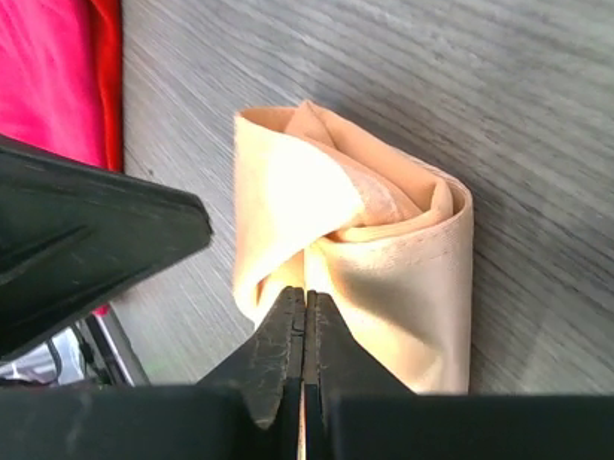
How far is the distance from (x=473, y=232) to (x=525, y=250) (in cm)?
1.3

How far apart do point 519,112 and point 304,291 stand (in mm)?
65

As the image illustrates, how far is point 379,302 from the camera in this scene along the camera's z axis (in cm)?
13.3

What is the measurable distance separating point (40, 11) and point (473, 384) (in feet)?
1.019

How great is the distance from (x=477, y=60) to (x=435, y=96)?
0.58 inches

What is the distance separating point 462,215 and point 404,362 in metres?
0.038

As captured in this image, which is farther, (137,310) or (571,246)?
(137,310)

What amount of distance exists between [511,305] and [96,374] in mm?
477

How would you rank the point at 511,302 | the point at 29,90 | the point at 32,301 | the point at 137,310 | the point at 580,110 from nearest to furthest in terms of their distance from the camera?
the point at 580,110, the point at 511,302, the point at 32,301, the point at 137,310, the point at 29,90

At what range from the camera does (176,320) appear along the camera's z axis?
0.340m

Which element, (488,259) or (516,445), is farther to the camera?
(488,259)

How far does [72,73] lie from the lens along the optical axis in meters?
0.335

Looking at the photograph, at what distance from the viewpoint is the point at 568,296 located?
121 mm

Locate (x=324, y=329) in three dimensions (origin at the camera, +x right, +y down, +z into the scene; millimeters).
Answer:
(3, 19, 112)

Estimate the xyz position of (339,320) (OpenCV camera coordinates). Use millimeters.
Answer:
(7, 18, 118)

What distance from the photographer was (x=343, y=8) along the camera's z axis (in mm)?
165

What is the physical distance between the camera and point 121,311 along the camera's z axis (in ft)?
1.478

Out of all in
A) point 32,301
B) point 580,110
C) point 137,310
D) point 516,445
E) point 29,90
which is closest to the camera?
point 516,445

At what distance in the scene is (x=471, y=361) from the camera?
0.483 feet

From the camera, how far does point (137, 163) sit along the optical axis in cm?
34.6

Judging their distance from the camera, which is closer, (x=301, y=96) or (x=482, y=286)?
(x=482, y=286)

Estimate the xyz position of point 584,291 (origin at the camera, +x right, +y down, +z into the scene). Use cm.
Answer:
(5.7, 1.2, 11.7)

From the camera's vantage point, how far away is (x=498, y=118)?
128 millimetres
